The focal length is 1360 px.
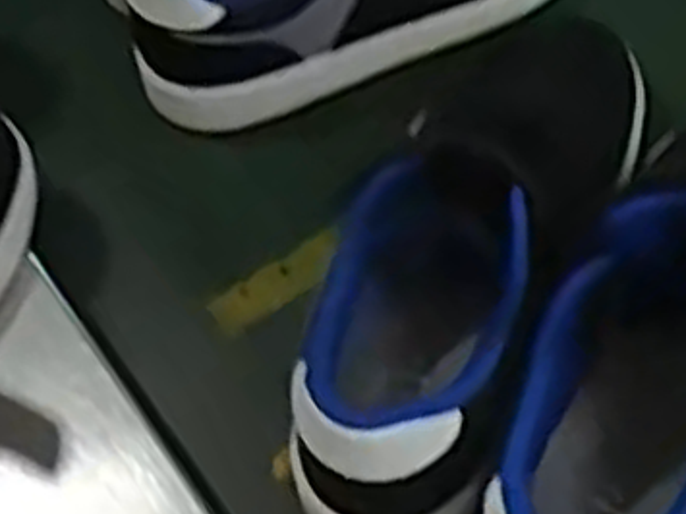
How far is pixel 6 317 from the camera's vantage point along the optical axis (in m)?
0.513

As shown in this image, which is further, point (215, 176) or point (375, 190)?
point (215, 176)

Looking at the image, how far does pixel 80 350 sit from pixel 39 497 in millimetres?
51

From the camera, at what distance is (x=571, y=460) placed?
0.474 metres

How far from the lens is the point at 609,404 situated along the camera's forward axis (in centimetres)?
47.3

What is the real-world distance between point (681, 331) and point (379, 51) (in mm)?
182

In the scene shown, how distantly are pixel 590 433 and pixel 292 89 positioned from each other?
194 millimetres

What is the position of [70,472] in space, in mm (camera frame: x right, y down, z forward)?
(-94, 74, 489)

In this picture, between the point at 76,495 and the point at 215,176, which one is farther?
the point at 215,176

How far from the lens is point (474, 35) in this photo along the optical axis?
0.581 m

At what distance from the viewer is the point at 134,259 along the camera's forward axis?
1.882 feet

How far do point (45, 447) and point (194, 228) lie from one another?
125 mm

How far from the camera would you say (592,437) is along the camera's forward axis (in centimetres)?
47.5

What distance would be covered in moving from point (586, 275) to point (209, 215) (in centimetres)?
20.7

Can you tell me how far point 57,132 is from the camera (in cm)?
57.7

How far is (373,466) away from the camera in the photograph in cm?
42.6

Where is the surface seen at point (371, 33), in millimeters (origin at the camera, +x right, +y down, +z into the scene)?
(12, -93, 563)

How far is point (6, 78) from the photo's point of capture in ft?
1.909

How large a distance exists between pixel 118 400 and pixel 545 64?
0.625 feet

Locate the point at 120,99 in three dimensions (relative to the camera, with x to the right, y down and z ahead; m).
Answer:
(-0.096, -0.068, 0.594)

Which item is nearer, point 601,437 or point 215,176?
point 601,437
